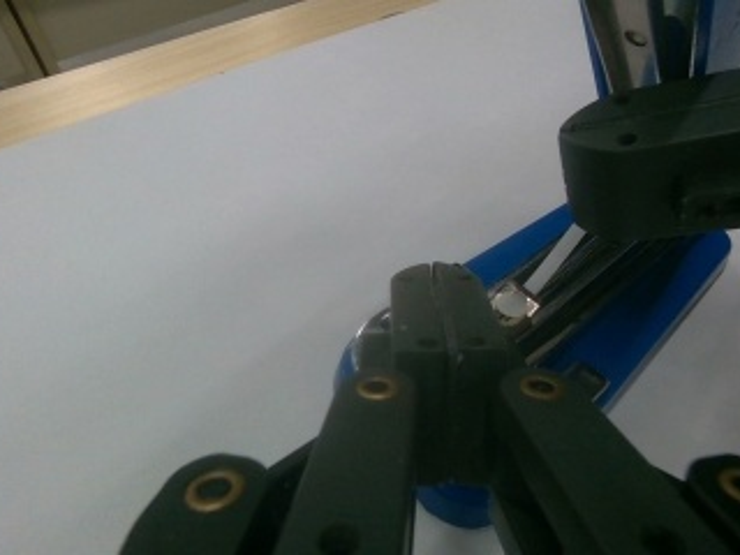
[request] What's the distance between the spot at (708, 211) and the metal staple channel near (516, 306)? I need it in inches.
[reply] The Euclidean distance from the spot at (708, 211) to the metal staple channel near (516, 306) measures 1.6 inches.
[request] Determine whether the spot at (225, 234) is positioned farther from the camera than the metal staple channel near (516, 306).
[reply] Yes.
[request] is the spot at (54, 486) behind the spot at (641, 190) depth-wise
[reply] Yes.
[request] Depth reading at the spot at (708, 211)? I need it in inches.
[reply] The camera sees the spot at (708, 211) at a depth of 3.3 inches.
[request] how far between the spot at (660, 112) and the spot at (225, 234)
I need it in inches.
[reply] The estimated distance from the spot at (225, 234) to the spot at (660, 112) is 5.4 inches.
